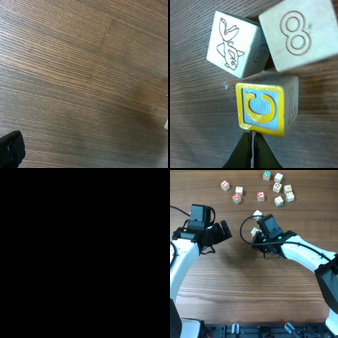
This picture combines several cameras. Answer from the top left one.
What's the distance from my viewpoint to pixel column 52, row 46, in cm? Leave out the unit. 18.9
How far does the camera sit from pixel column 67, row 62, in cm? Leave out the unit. 19.4
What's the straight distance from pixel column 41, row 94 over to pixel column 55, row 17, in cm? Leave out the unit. 9.0
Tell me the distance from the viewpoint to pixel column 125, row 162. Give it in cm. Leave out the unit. 22.2
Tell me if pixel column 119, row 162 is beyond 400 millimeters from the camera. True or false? false
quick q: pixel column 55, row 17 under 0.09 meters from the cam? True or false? false
